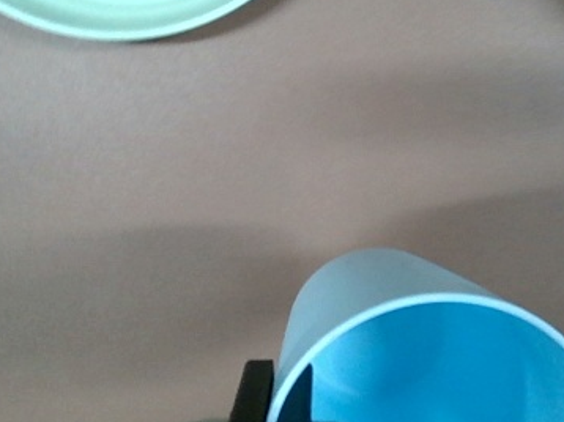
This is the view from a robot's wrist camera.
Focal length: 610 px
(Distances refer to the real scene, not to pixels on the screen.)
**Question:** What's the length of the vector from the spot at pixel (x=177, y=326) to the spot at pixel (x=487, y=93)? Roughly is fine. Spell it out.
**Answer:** Eighteen centimetres.

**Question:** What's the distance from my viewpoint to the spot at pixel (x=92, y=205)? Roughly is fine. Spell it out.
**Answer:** Twenty-nine centimetres.

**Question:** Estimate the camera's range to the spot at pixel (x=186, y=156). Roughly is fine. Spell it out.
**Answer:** Twenty-eight centimetres.

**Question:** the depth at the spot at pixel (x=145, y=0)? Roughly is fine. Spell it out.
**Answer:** Twenty-six centimetres.

